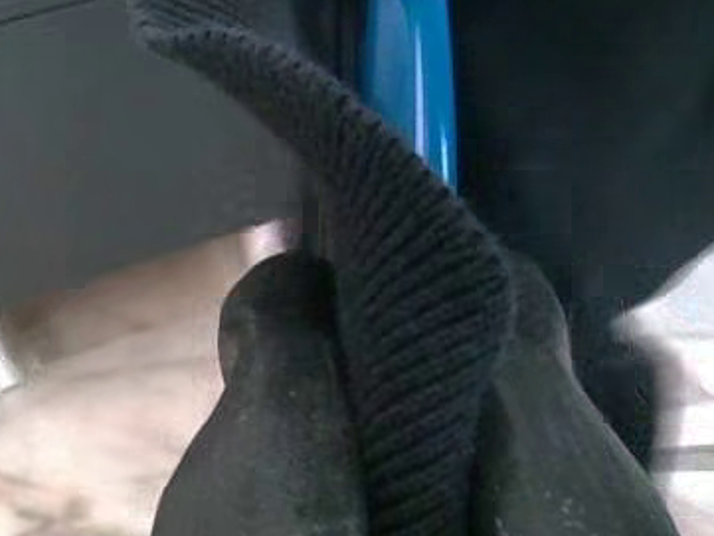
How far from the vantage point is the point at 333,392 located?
62mm

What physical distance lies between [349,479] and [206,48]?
3.7 cm

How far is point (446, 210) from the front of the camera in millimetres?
60

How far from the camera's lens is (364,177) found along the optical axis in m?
0.06

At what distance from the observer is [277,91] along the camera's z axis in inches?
2.57

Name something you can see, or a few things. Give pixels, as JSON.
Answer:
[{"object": "blue hanger", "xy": [410, 26]}]

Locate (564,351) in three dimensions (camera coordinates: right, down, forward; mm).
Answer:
(18, 7, 70)

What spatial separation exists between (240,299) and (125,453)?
0.81 metres

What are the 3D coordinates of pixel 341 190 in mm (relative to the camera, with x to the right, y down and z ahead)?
(-1, -6, 64)

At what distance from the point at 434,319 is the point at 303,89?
0.070 ft

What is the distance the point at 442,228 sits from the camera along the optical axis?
0.197 ft

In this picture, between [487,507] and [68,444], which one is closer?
[487,507]

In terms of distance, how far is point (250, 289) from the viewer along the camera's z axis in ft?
0.25

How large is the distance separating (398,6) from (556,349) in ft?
0.14

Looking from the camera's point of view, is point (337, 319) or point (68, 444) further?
point (68, 444)

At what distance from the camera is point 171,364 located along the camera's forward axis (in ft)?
2.97

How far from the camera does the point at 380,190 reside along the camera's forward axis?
0.06 meters
